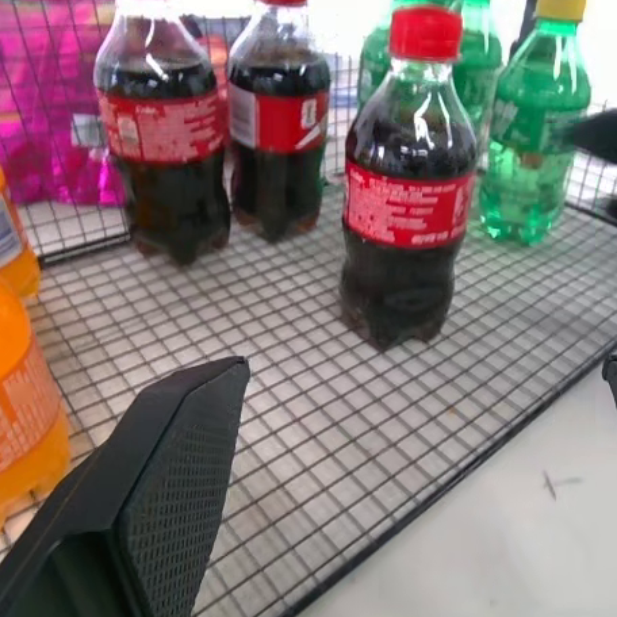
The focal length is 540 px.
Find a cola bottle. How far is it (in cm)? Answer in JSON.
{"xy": [164, 114], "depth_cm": 26.8}
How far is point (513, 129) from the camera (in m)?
0.34
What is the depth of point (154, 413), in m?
0.07
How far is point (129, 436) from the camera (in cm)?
6.9
